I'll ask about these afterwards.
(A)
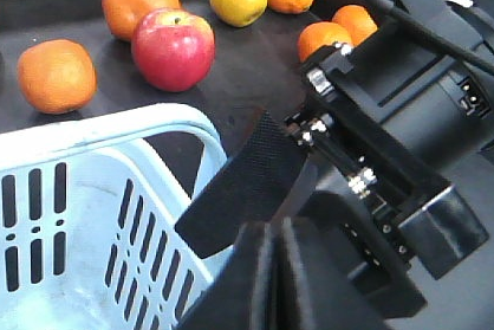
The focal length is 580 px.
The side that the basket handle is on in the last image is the left.
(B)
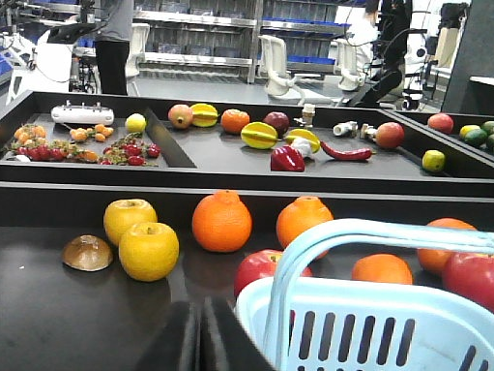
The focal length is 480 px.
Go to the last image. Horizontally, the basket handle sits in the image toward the right.
